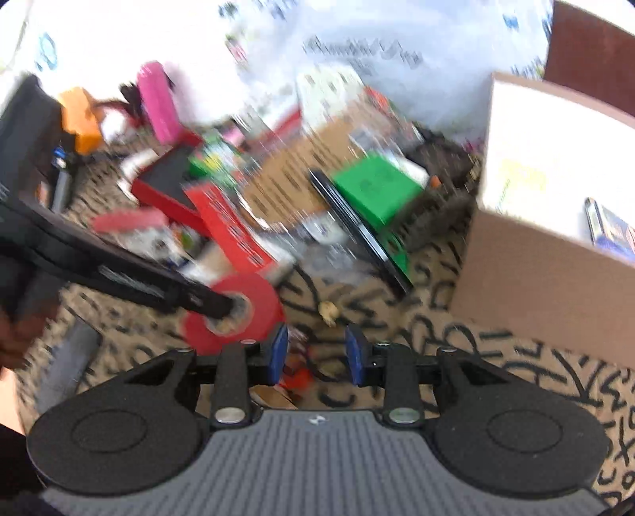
The box at column 556, row 254 is less than 5 cm from camera, true? (yes/no)
No.
Estimate, in the real 3D scene, the distance from the small bead at column 328, row 310 to point column 541, row 171.
About 18.1 cm.
How far from the camera would you say the small bead at column 328, row 310 is?
Approximately 22.7 cm.
Report the point-to-point distance between the box at column 556, row 254 and point column 315, row 10.
roughly 37.6 cm
depth from camera for point column 541, row 171
It's about 13.4 cm away.
Check if point column 497, row 351 is closer to camera than point column 315, row 10. (yes/no)
Yes.
Let me know whether point column 357, row 163 is farther from the camera than 40 cm. (yes/no)
No.
How far is it from point column 377, row 158 over to point column 148, row 226?
Somewhere around 22.6 cm.
